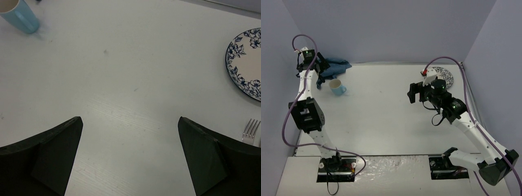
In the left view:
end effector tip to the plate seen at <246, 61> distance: 16.8 inches
